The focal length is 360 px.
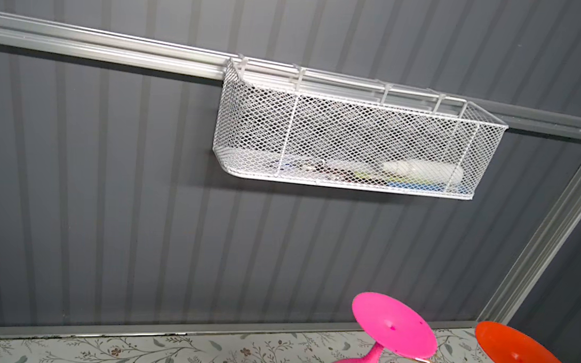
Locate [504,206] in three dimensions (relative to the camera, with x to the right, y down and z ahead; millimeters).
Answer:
(422, 54, 862)

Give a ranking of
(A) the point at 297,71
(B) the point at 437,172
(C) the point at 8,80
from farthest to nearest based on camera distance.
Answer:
(B) the point at 437,172 > (A) the point at 297,71 > (C) the point at 8,80

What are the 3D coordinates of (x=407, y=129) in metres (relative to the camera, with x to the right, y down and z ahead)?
(0.144, -0.060, 0.525)

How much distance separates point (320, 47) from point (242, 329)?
1.625ft

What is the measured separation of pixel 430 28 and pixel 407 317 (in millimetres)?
422

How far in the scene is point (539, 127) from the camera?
760mm

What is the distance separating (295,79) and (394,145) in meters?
0.161

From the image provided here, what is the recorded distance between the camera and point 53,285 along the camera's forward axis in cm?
54.4

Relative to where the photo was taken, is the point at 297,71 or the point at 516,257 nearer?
the point at 297,71

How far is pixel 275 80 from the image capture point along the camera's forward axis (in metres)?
0.540

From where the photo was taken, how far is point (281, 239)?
687mm

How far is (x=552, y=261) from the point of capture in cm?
92.9

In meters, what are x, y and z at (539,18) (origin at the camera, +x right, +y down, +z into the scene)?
(0.366, -0.230, 0.685)

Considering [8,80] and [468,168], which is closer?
[8,80]

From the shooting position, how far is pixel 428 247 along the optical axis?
0.841 m

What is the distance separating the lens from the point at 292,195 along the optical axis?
2.152 ft

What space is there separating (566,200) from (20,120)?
3.422ft

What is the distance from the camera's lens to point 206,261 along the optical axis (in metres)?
0.646

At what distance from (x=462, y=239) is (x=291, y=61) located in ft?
1.796

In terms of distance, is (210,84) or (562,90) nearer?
(210,84)

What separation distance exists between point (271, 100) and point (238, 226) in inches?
10.77

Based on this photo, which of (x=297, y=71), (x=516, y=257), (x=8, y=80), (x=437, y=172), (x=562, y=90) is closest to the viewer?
(x=8, y=80)

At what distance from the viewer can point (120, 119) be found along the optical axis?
487 mm
